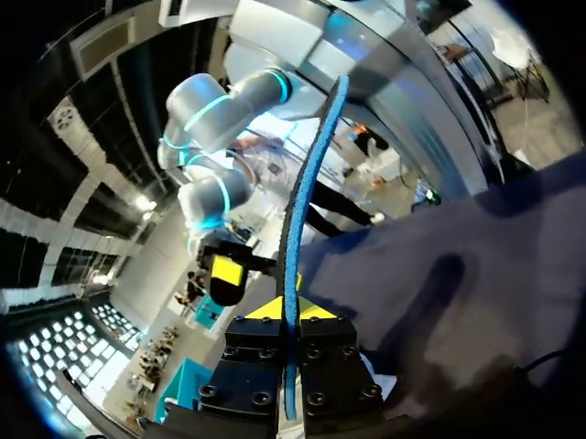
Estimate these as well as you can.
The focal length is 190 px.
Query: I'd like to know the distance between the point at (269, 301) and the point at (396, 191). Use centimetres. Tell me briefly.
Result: approx 171.3 cm
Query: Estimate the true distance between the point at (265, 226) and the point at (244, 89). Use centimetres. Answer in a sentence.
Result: My estimate is 405.5 cm.
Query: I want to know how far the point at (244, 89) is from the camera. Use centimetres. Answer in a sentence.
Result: It's about 37.1 cm away.
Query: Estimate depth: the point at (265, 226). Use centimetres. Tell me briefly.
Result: Somewhere near 437.9 cm.
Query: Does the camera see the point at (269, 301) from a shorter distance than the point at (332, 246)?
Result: no
